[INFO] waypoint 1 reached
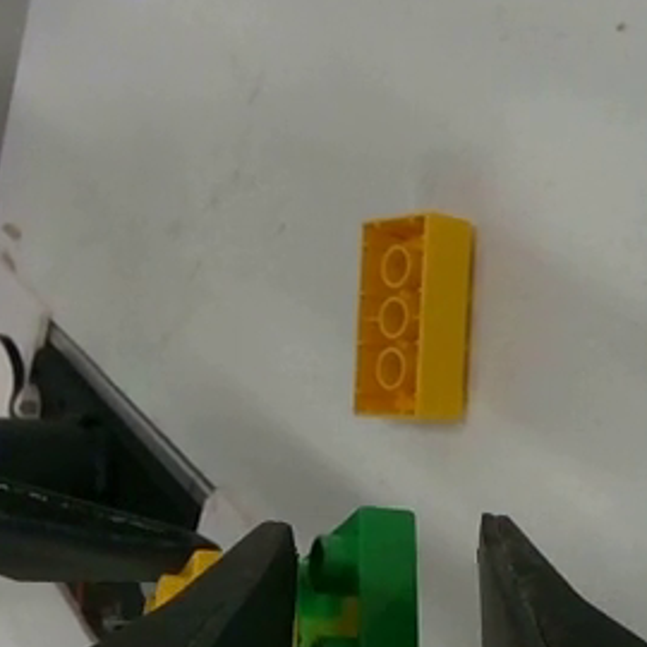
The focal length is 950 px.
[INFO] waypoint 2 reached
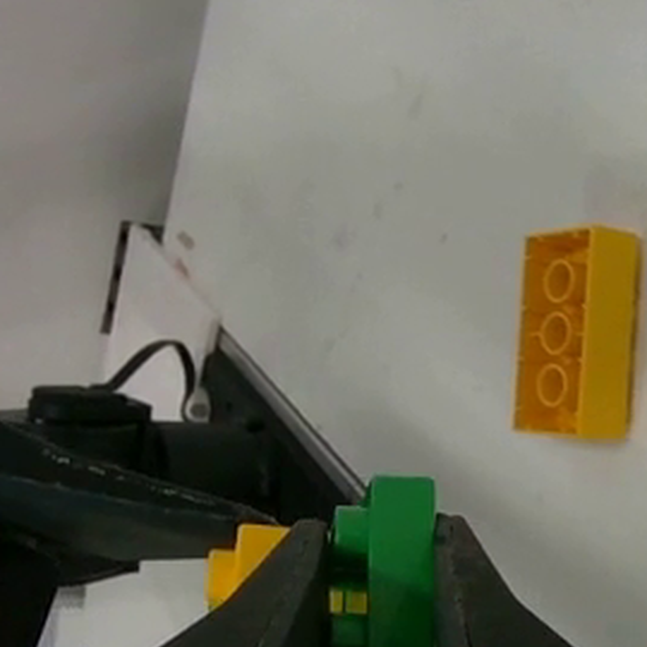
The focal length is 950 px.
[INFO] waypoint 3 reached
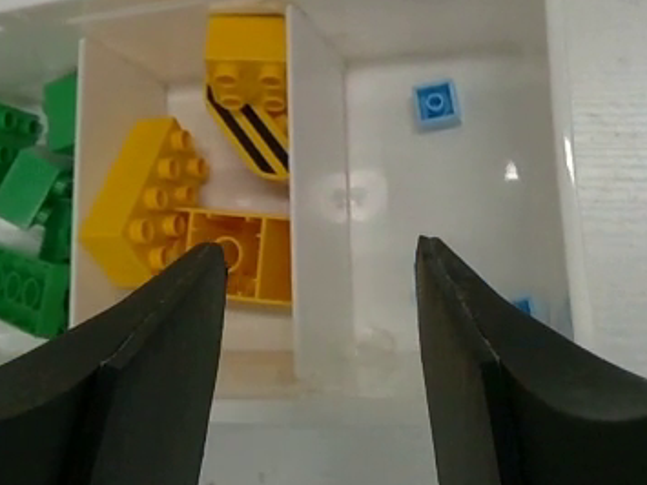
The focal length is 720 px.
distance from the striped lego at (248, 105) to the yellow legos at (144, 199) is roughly 2 inches
